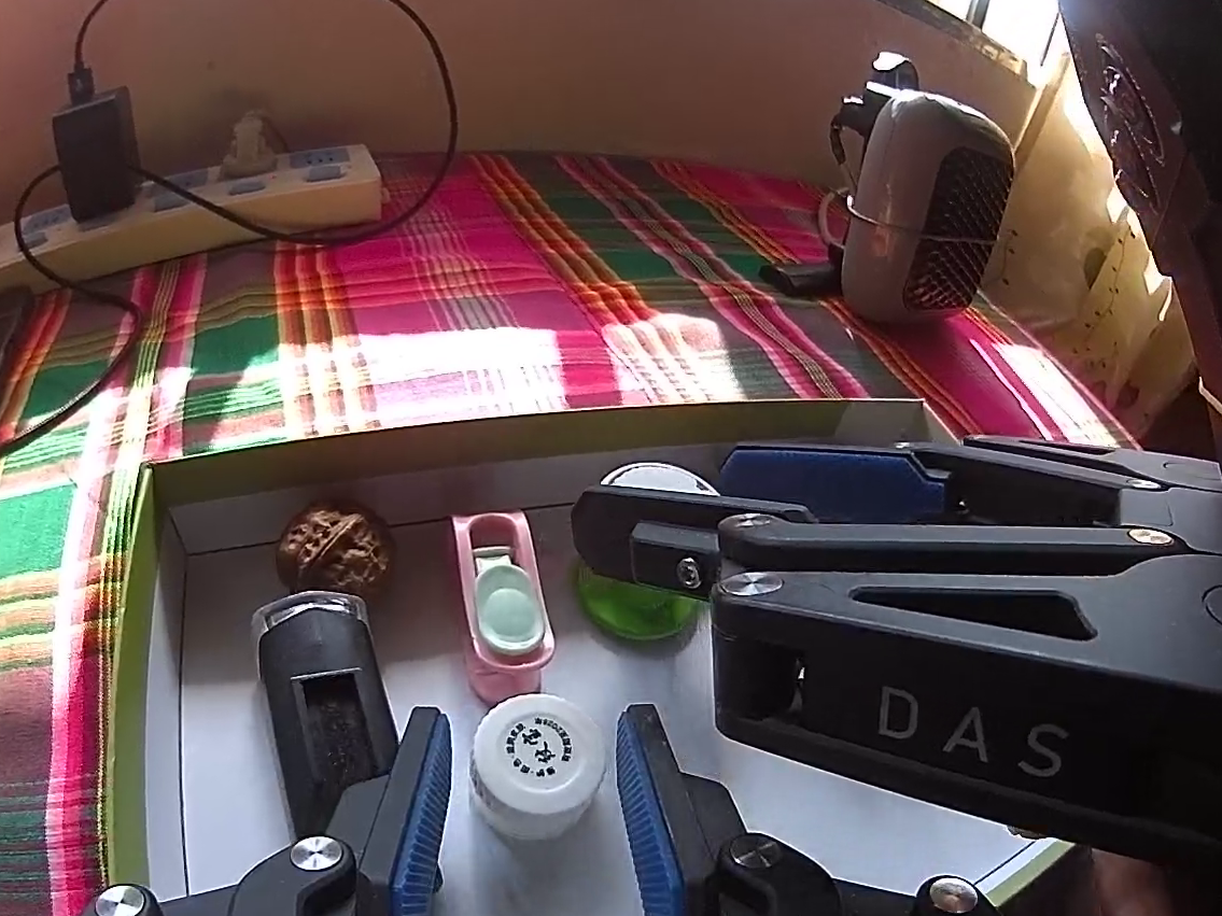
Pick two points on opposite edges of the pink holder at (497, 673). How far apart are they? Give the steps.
Physical size ≈ 1.7 cm
Edges: (466, 611), (545, 603)
Apparent size = √((545 − 466)² + (611 − 603)²) = 79 px
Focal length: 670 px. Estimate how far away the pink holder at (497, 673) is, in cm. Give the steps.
Depth = focal length × physical size ÷ apparent size = 670 × 1.7 ÷ 79 = 14.4 cm
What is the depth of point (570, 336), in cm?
25.7
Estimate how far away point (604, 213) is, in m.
0.352
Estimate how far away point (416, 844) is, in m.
0.085
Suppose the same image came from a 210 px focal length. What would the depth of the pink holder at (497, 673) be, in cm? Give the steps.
Depth = focal length × physical size ÷ apparent size = 210 × 1.7 ÷ 79 = 4.5 cm
